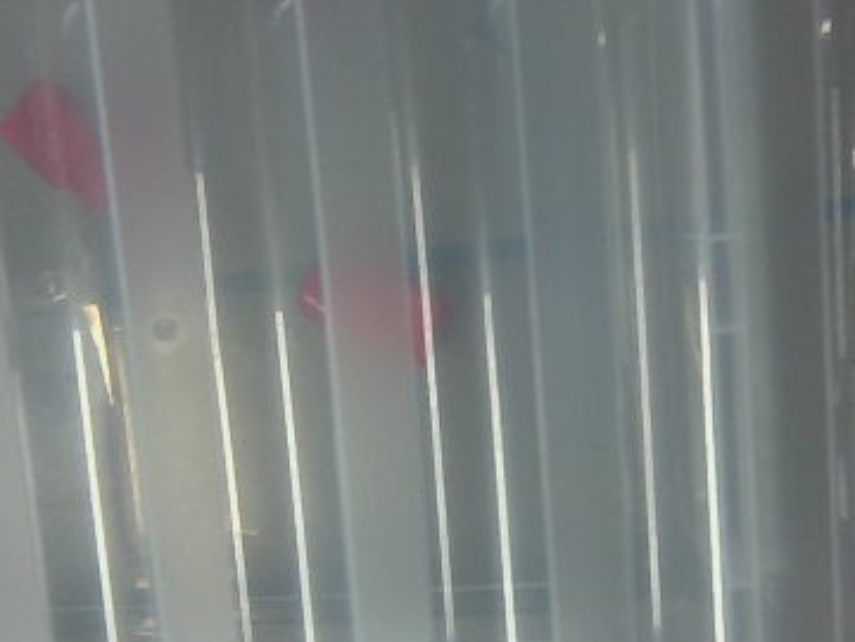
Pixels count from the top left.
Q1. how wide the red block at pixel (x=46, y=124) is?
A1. I'd estimate 2.2 cm.

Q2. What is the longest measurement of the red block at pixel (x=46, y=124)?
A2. It's about 3.6 cm long.

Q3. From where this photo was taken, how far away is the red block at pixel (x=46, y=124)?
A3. Its depth is about 32.7 cm.

